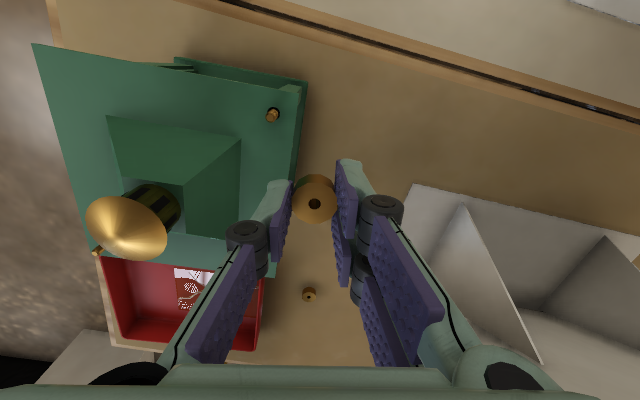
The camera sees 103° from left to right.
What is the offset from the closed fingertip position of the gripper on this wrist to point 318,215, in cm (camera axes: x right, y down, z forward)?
(0.3, 0.3, 0.9)

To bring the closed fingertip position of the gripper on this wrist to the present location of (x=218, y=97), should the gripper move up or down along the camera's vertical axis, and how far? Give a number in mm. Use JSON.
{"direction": "up", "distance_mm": 67}

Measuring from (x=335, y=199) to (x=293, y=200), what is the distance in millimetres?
22

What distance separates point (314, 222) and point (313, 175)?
0.026m

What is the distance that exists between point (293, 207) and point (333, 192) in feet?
0.075

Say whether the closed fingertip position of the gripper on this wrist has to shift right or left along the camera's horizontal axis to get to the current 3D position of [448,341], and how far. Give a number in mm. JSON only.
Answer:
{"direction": "right", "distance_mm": 28}

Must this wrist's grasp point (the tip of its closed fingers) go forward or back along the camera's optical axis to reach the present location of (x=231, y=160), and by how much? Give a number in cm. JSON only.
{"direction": "forward", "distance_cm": 3.8}

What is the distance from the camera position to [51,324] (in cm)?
177.8

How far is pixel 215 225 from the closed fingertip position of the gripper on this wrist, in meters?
0.087

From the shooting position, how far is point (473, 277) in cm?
33.1

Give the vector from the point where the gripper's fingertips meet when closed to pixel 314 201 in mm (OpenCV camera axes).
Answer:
(0, -5, 15)

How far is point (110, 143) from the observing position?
169mm

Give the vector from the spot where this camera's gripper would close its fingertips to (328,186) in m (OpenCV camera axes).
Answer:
(0.008, -0.012, 0.002)

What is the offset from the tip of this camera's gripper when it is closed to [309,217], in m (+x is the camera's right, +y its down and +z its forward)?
(-0.002, 0.004, 0.009)

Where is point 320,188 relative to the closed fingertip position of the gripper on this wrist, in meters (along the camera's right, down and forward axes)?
(0.004, -0.011, 0.002)

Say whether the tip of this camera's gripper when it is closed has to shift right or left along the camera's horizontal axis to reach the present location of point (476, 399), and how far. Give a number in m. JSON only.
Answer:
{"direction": "right", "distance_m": 0.024}

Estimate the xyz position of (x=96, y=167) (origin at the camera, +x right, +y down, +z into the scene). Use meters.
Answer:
(-0.153, -0.022, 0.176)

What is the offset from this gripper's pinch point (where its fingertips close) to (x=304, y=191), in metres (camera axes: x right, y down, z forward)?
(-0.004, -0.010, 0.002)

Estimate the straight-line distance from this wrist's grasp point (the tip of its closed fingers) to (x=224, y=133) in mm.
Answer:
83

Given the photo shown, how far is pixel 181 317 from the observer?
498mm
